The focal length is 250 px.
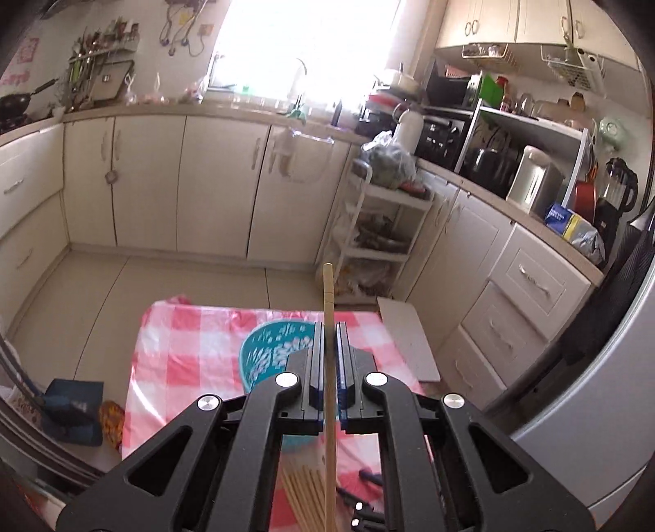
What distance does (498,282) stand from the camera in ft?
2.64

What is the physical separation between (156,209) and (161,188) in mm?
115

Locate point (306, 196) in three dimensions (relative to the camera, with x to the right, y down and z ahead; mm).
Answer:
(-100, -358, 1279)

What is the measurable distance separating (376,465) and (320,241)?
123.7 cm

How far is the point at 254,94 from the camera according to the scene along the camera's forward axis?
1.36 metres

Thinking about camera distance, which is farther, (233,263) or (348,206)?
(233,263)

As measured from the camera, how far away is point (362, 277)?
1362mm

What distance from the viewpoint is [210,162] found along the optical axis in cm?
104.5

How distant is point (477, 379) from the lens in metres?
0.83

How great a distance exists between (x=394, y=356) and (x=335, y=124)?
1571mm

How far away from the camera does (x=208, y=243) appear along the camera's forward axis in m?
1.25

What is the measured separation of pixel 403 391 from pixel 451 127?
166.6 centimetres

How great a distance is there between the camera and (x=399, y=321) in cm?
99.6

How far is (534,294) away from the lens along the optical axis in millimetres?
643

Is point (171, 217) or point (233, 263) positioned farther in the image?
point (233, 263)

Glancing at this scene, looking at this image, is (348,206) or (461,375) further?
(348,206)

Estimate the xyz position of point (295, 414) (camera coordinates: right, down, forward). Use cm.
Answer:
(-0.9, 4.6, 6.8)
